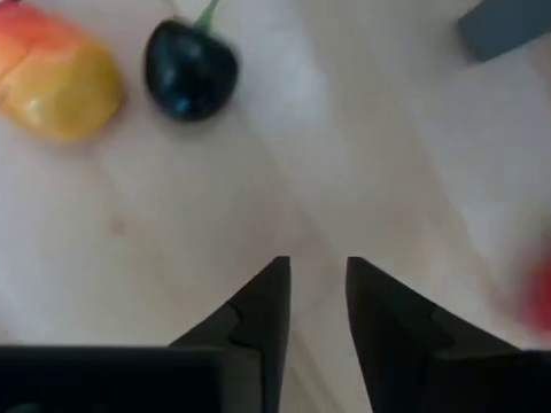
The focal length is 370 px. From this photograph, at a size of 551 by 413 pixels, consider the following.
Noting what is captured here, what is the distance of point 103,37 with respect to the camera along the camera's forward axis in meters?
0.108

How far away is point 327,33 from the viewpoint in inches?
4.43

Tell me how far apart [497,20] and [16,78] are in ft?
0.403

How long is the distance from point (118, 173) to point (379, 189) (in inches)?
3.18

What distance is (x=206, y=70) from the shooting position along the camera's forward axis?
94 mm

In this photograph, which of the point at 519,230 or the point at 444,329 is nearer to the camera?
the point at 444,329

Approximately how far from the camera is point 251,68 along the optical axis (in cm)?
11.2

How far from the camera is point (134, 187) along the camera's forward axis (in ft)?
0.372

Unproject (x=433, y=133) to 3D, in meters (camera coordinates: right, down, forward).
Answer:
(0.051, -0.023, 0.118)

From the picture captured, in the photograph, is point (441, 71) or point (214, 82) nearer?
point (214, 82)

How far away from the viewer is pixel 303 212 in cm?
11.8

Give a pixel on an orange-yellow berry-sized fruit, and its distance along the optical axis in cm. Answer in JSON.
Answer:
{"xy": [44, 70], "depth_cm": 8.5}

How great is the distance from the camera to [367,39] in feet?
0.372

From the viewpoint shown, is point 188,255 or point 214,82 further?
point 188,255

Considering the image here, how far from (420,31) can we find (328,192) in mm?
58

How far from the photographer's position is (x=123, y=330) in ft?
0.388

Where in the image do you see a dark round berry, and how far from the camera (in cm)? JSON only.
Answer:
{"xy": [189, 70], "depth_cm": 9.3}

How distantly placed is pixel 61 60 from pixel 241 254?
0.070 m

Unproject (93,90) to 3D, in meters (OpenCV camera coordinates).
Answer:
(-0.043, -0.028, 0.089)
